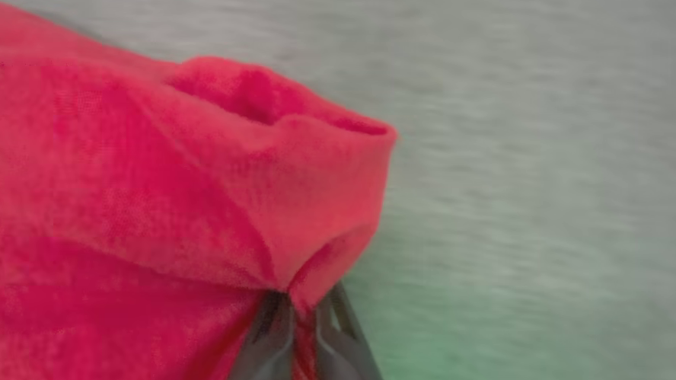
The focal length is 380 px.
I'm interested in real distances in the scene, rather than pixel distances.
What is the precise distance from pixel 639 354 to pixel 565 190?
50 millimetres

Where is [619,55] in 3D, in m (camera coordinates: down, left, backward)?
(-0.040, -0.083, -0.120)

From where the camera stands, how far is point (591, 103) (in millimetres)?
117

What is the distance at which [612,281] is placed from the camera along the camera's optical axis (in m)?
0.11

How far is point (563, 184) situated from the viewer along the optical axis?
4.40 inches

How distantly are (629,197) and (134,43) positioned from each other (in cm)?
14.8

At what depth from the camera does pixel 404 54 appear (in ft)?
0.37

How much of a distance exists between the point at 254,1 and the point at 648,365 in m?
0.15

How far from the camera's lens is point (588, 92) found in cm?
11.7

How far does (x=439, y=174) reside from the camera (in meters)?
0.11

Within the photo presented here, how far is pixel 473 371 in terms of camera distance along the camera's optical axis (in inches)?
4.03

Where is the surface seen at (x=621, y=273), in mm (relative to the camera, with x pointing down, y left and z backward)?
(23, -79, -110)

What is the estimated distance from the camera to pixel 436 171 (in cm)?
10.8
